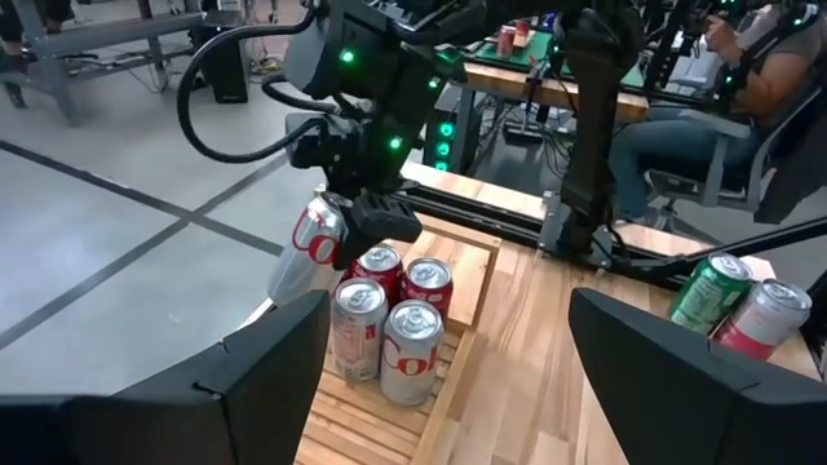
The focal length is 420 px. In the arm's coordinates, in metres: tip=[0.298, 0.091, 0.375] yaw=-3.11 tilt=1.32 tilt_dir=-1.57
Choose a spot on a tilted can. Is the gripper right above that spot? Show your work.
Tilted can: at (308, 246)
Spot straight below the gripper: below the image
Error right in the image ≈ -0.098 m
Error up in the image ≈ 0.240 m
Image right, in the arm's axes = (cos(yaw), sin(yaw)) = (cos(-3.11), sin(-3.11)) = (-1.000, -0.032)
Image up, in the arm's axes = (-sin(yaw), cos(yaw)) = (0.032, -1.000)
Move = error right × image right + error up × image up = -0.098 × (-1.000, -0.032) + 0.240 × (0.032, -1.000) = (0.106, -0.237) m
Target = tip + move = (0.298, 0.091) + (0.106, -0.237) = (0.404, -0.146) m
Length of the move = √(0.106² + (-0.237)²) = 0.260 m
Lined up (within 0.02 m)? 0.260 ≥ 0.02, so no
